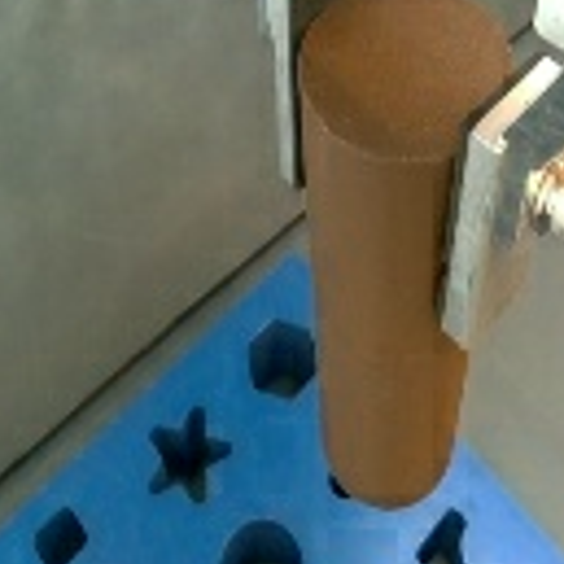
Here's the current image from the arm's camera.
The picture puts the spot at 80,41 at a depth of 437 mm.
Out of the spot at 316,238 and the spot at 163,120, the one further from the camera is the spot at 163,120.
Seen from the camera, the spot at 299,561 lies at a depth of 364 mm.
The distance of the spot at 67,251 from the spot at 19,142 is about 55 mm.
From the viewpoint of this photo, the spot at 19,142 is 425 mm away.
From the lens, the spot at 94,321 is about 450 mm away.
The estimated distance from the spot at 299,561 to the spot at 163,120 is 233 mm.
